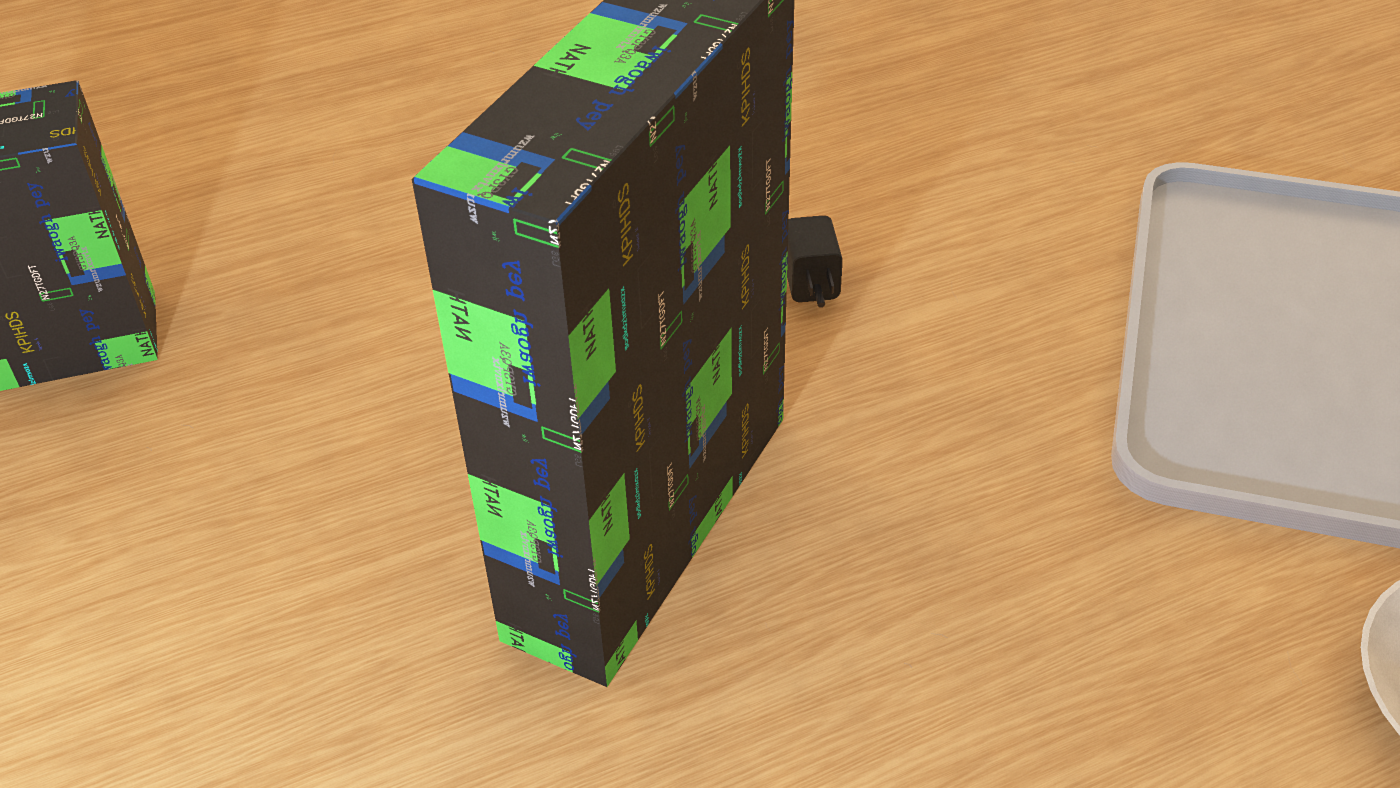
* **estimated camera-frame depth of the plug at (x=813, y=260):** 0.893 m
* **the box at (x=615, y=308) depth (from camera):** 0.589 m
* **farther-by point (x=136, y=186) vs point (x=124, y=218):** 0.136 m
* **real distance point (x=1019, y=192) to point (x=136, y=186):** 0.596 m
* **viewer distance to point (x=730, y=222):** 0.673 m
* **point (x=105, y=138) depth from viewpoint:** 1.057 m
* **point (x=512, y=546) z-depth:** 0.674 m
